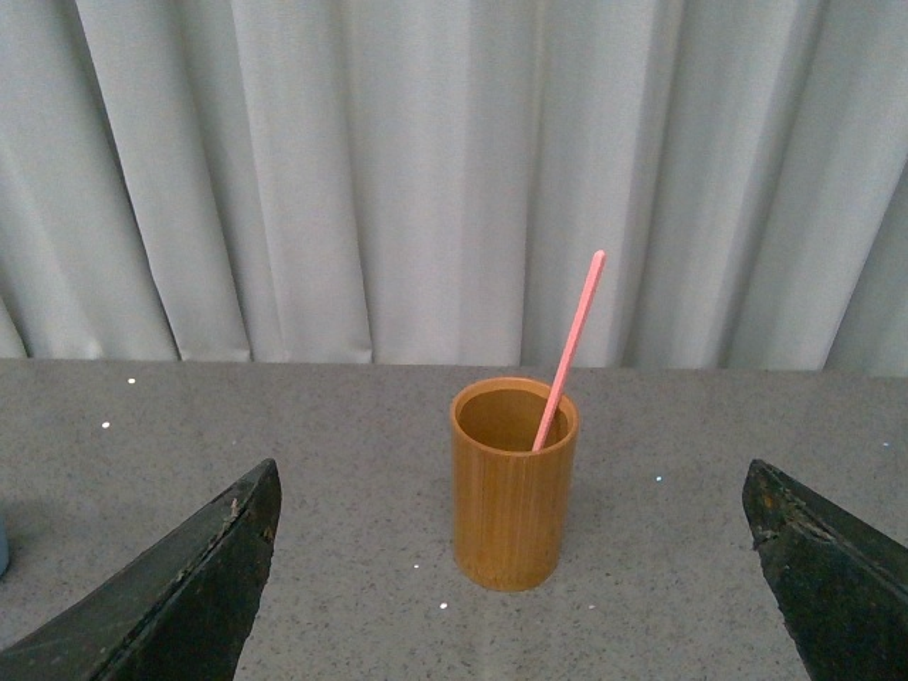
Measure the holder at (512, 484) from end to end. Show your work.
Actual size: about 14.9 cm
Edge pixels: (515, 378), (515, 590)
Size in pixels = 590 - 378 = 212 px
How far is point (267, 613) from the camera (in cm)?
38.4
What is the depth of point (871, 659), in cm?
7.3
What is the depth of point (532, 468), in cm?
33.9
